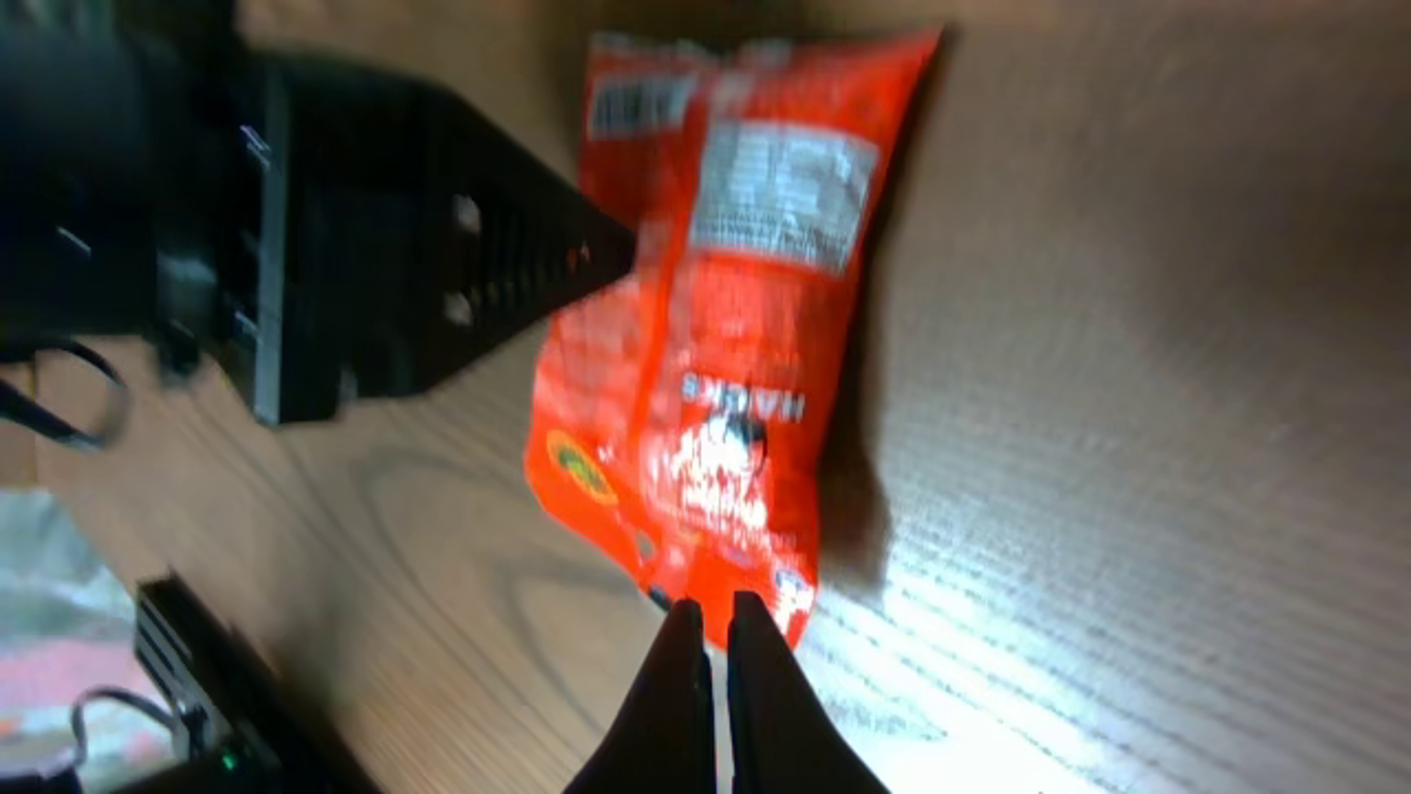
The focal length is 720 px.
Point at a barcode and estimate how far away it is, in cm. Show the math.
Location: (640, 102)
Edge pixels: (641, 76), (641, 135)
Size in pixels = 135 − 76 = 59 px
Actual size ≈ 1.7 cm
Depth = focal length × actual size ÷ size in pixels = 720 × 1.7 ÷ 59 = 20.7 cm
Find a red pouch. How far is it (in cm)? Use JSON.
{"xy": [737, 144], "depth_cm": 17.9}
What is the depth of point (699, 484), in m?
0.182
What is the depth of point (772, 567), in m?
0.180
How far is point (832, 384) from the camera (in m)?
0.184
